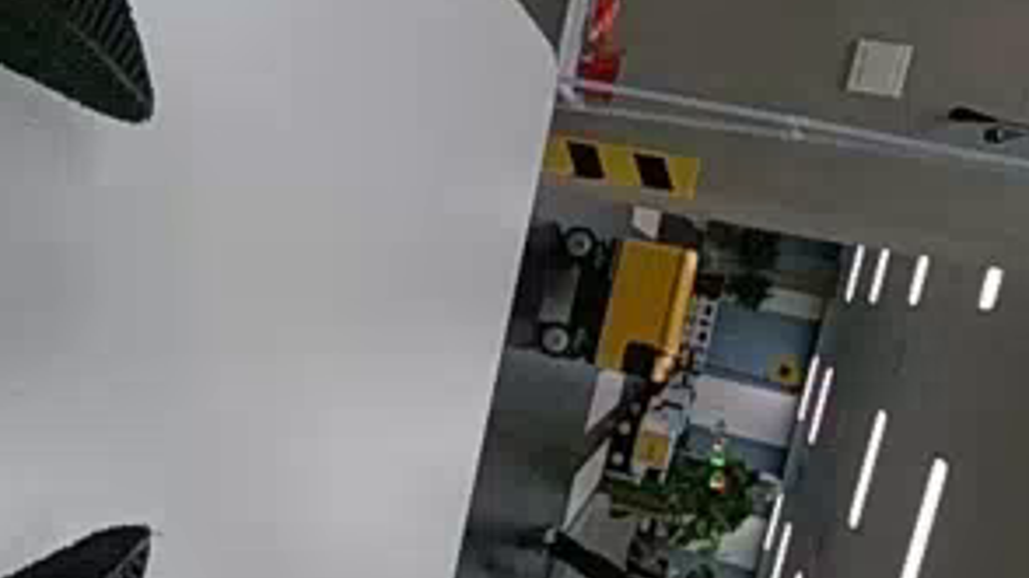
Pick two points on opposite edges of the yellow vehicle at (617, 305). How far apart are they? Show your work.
Physical span ≈ 69.9 cm
Edge pixels: (605, 366), (630, 239)
Span in the image = √((630 − 605)² + (366 − 239)²) = 129 px
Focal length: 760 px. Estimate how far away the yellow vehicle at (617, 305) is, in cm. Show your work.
Distance = focal length × physical span / span in the image = 760 × 69.9 / 129 = 411.8 cm
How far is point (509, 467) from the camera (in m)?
4.305
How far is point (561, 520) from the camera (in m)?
6.395
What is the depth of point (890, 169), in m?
1.853
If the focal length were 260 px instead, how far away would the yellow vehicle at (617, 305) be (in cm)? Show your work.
Distance = focal length × physical span / span in the image = 260 × 69.9 / 129 = 140.9 cm
